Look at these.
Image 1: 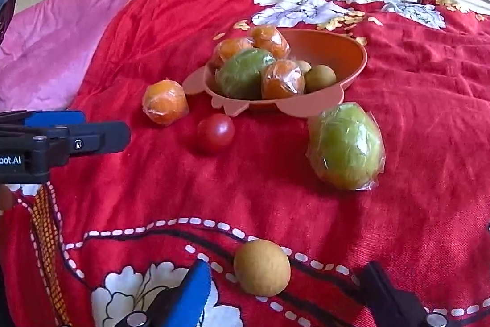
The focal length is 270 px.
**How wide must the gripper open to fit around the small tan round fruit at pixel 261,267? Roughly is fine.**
Approximately 1 inch.

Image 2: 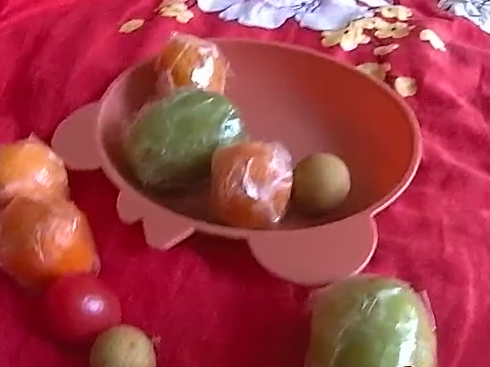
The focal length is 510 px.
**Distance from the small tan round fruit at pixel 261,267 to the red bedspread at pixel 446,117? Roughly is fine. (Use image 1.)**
6 inches or so.

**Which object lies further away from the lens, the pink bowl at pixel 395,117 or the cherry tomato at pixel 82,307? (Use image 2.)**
I'd go with the pink bowl.

